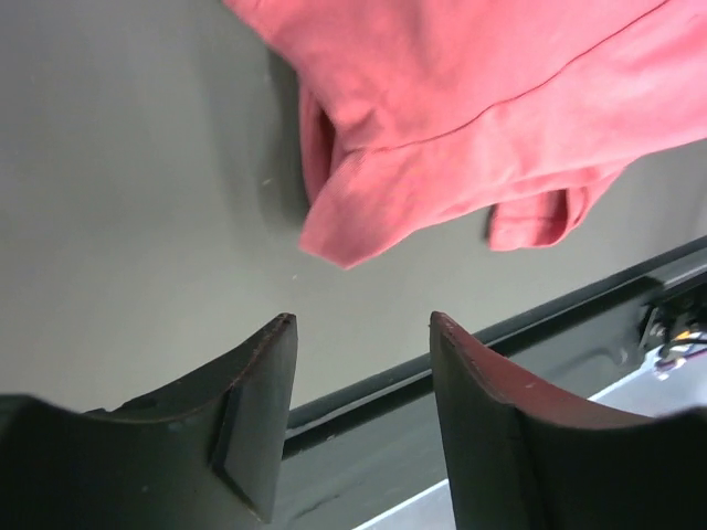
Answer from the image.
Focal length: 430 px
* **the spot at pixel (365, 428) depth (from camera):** 0.301 m
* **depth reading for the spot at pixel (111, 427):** 0.044 m
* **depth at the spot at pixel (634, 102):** 0.188 m
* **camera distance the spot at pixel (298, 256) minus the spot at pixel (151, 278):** 0.029 m
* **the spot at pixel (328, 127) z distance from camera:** 0.176 m
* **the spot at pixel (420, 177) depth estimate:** 0.167 m
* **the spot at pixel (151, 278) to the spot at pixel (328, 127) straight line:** 0.099 m
